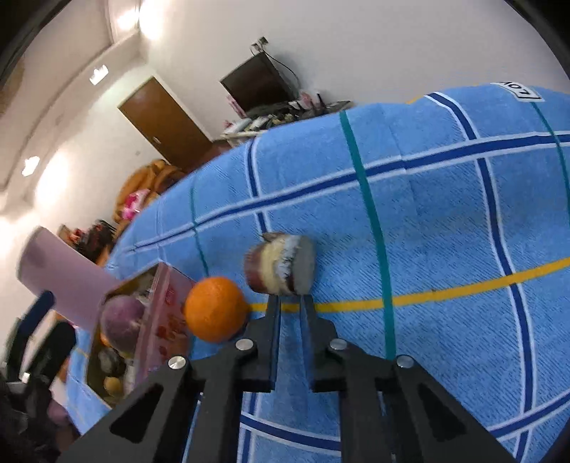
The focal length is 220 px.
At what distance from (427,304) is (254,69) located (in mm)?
1724

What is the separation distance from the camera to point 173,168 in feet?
9.401

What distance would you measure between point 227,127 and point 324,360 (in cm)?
251.2

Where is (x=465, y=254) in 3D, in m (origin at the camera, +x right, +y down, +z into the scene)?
(0.102, 0.005, 0.094)

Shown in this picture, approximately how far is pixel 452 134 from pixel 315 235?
4.36 inches

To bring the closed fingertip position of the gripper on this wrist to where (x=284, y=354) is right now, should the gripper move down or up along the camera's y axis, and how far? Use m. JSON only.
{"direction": "down", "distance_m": 0.028}

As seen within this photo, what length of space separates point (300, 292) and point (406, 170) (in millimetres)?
92

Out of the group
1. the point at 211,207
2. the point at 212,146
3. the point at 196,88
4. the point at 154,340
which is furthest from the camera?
the point at 212,146

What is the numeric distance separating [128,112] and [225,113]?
2.189 meters

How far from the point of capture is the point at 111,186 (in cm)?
297.3

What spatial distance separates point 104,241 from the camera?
9.188 feet

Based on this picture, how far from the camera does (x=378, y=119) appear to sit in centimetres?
11.6

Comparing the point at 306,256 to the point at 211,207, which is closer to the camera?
the point at 306,256

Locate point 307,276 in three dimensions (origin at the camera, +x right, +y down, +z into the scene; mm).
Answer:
(11, 18, 123)

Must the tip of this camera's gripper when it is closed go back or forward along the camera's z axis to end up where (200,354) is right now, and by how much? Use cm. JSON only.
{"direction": "forward", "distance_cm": 2.4}

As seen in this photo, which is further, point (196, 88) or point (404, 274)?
point (196, 88)

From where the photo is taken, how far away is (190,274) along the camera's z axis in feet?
0.698

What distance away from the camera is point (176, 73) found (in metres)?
2.208

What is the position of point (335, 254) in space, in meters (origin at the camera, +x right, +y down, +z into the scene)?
(0.031, 0.006, 0.139)

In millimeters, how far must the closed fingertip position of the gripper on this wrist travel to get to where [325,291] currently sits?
24

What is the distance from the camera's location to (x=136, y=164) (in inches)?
124.61

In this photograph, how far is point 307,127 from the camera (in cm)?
14.1

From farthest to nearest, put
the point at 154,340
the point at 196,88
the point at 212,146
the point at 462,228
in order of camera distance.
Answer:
the point at 212,146
the point at 196,88
the point at 154,340
the point at 462,228

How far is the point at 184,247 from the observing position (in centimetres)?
21.2

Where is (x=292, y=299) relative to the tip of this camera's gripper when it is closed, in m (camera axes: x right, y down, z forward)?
(0.002, -0.002, 0.008)

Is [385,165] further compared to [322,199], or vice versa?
[322,199]

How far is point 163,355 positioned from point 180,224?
0.135 metres
